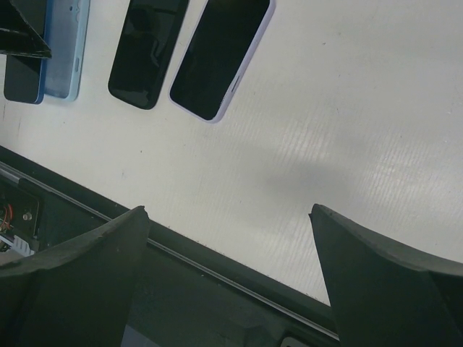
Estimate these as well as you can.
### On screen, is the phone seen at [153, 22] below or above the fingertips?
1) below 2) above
2

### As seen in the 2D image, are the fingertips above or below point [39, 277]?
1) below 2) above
2

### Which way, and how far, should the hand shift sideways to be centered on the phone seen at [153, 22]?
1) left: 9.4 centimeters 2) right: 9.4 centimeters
1

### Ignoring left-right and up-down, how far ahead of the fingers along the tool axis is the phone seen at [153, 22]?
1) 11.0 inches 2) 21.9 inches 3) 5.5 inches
1

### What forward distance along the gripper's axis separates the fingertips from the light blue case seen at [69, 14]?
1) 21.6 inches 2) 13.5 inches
2

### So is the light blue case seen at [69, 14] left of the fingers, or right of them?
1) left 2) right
1

